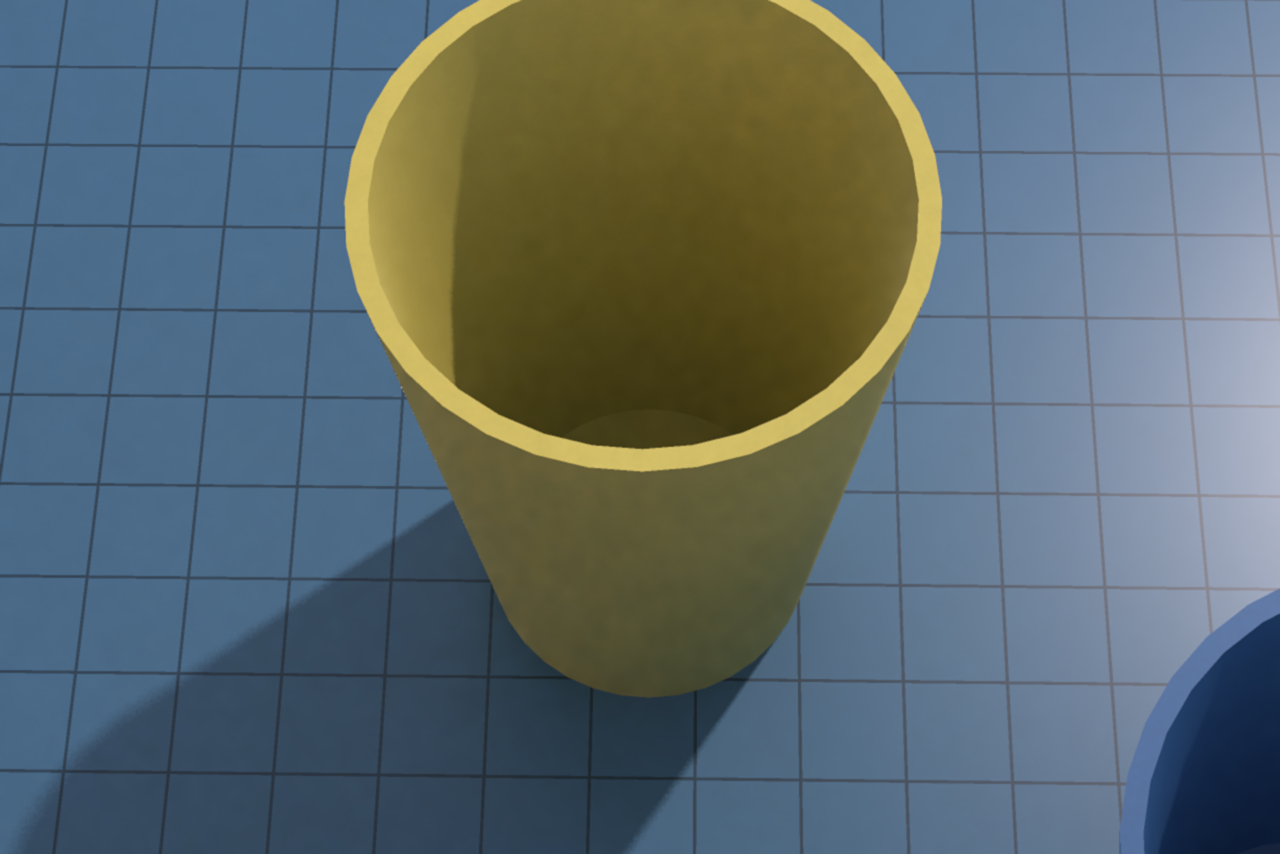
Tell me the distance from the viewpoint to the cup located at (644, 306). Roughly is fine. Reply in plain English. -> About 41 cm from the camera.
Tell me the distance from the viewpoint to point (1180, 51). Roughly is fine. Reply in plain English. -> About 47 cm from the camera.
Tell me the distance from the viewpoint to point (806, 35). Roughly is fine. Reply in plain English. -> About 34 cm from the camera.
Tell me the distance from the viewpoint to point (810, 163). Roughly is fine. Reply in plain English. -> About 36 cm from the camera.
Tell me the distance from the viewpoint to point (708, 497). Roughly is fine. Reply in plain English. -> About 32 cm from the camera.
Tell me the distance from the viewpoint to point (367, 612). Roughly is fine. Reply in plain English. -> About 42 cm from the camera.
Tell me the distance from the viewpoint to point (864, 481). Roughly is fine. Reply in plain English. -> Roughly 43 cm.
